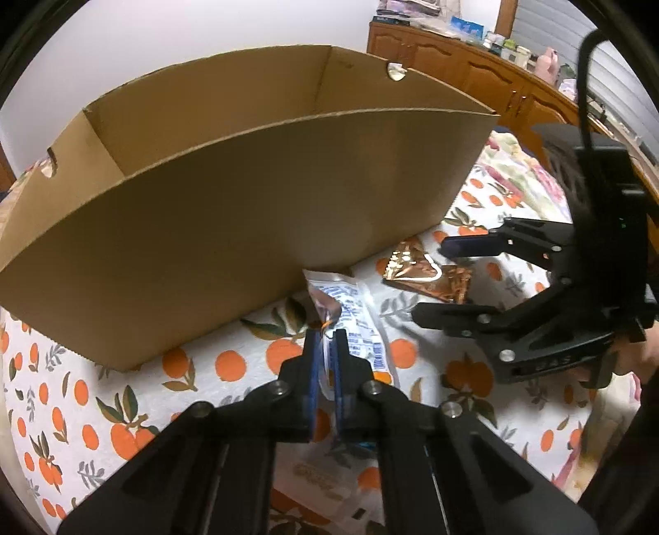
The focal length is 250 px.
Of the spot at pixel [541, 226] and the spot at pixel [131, 328], is the latter farther from the camera? Answer: nope
If you measured from the camera, would the spot at pixel [490, 330] or the spot at pixel [472, 196] be closer? Answer: the spot at pixel [490, 330]
Looking at this photo, is the spot at pixel [306, 222] or the spot at pixel [316, 381] farther from where the picture was taken? Answer: the spot at pixel [306, 222]
How far off is the spot at pixel [131, 328] from the spot at pixel [490, 330] (m)? Answer: approximately 0.183 m
what's the real distance the spot at pixel [316, 381] to the spot at pixel [472, 196]
Use m. Answer: approximately 0.290 m
